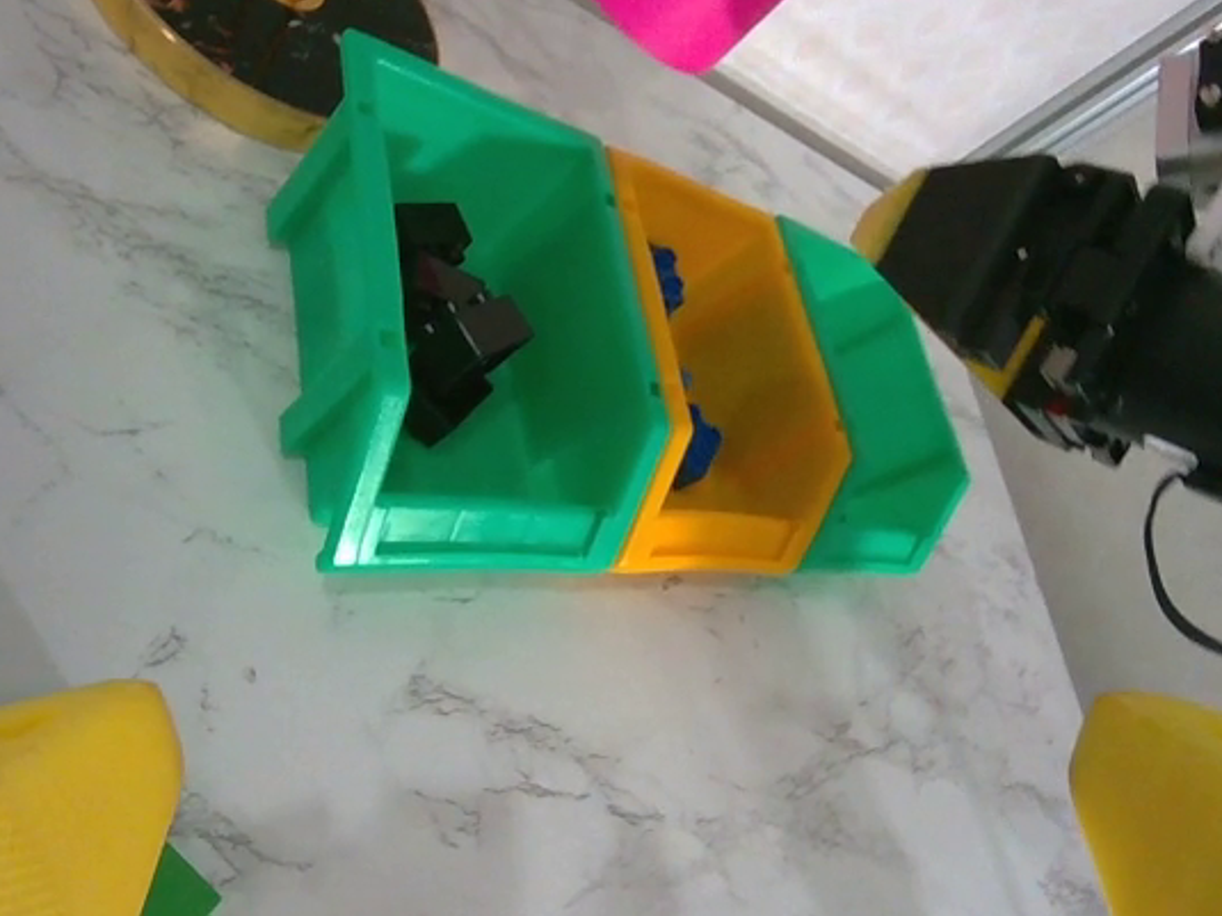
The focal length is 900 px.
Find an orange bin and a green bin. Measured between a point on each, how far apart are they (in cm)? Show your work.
Orange bin: pixel (743, 343), depth ≈ 46.5 cm
Green bin: pixel (444, 503), depth ≈ 29.6 cm
Offset across the image ≈ 14.3 cm
Depth offset = 46.5 - 29.6 = 16.9 cm
Straight-line distance = √(offset across the image² + depth offset²) = √(14.3² + 16.9²) = 22.1 cm
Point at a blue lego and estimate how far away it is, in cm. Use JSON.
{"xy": [672, 263], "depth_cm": 45.3}
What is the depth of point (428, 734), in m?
0.311
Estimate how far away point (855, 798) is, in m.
0.450
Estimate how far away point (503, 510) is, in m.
0.312
